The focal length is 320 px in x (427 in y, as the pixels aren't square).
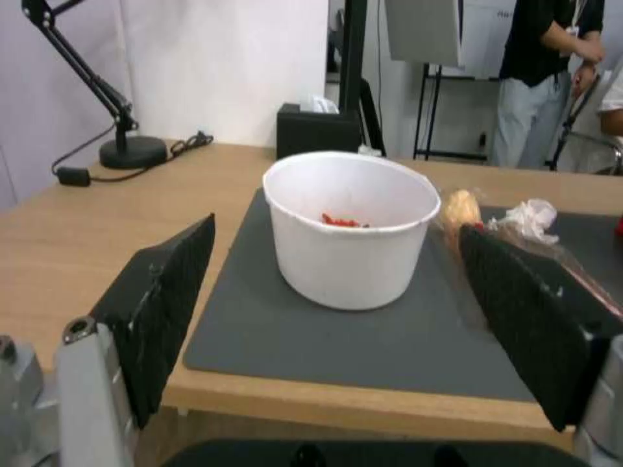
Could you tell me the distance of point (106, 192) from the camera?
1.973ft

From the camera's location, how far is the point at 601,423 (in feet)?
0.230

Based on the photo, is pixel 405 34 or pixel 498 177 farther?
pixel 405 34

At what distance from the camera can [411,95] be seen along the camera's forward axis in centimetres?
284.8

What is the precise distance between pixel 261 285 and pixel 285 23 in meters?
0.585

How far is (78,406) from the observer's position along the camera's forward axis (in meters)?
0.060

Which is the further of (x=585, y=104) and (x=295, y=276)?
(x=585, y=104)

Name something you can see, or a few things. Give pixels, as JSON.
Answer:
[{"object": "white bowl", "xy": [354, 226]}]

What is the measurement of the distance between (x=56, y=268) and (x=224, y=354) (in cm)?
27.5

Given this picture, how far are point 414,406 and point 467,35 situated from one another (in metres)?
2.875

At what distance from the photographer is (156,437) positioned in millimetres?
1084

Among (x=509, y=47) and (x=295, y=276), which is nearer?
(x=295, y=276)

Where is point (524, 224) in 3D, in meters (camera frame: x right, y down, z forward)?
(0.362, -0.012, 0.532)

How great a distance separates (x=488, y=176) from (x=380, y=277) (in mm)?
594

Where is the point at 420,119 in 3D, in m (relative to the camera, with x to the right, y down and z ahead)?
(0.998, -0.790, 2.880)

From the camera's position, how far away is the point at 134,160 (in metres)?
0.688

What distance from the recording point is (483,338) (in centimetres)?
35.3

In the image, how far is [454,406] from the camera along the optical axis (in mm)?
290
